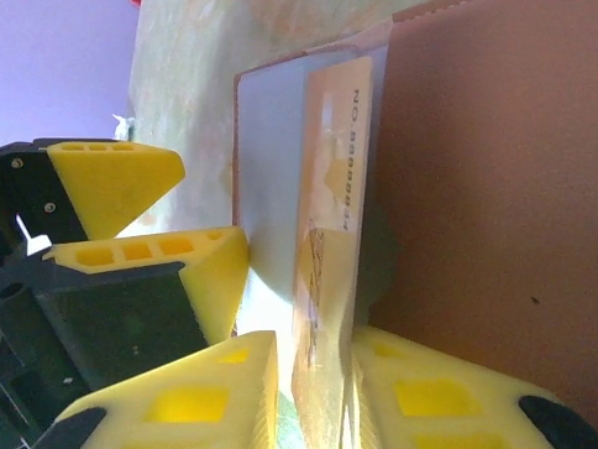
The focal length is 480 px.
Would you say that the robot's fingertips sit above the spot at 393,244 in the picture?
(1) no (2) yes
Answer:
1
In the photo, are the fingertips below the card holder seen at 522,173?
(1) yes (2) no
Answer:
1
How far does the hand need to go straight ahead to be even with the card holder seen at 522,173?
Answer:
0.007 meters.
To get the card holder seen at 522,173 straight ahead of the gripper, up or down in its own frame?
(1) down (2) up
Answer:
2
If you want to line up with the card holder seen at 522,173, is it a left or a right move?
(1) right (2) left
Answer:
1
